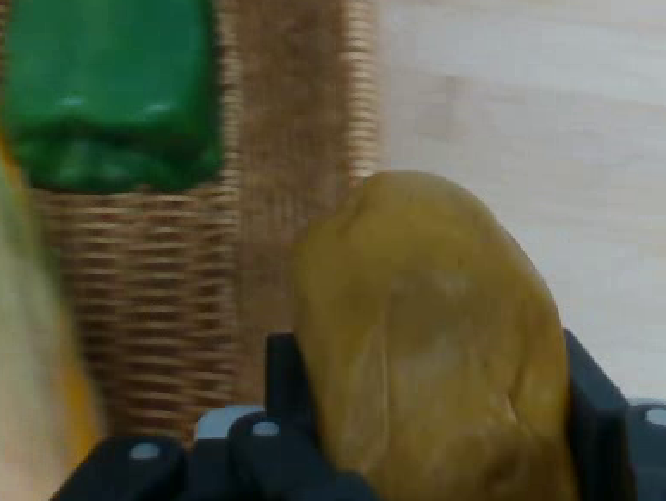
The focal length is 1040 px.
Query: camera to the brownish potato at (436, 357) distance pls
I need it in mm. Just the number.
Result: 158
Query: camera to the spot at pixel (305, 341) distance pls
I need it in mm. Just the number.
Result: 169
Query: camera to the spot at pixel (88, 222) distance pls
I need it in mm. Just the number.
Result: 330
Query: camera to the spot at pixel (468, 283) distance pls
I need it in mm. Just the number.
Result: 166
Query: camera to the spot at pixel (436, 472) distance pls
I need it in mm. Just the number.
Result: 149
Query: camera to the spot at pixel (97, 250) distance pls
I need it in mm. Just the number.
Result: 329
